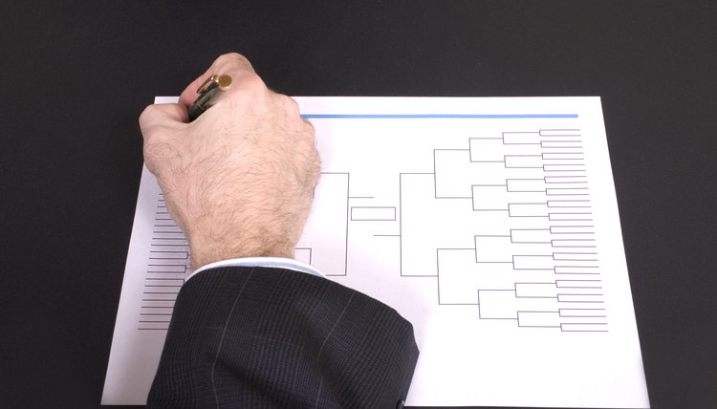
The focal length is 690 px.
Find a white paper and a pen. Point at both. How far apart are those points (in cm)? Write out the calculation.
White paper: at (446, 250), depth ≈ 40.2 cm
Pen: at (208, 95), depth ≈ 37.4 cm
Difference in the image plane ≈ 15.9 cm
Depth difference = 40.2 - 37.4 = 2.8 cm
Straight-line distance = √(difference in the image plane² + depth difference²) = √(15.9² + 2.8²) = 16.1 cm
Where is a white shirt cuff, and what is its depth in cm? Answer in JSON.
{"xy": [261, 264], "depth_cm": 33.4}
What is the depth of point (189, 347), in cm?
30.9
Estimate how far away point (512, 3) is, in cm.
47.6
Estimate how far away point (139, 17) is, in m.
0.476
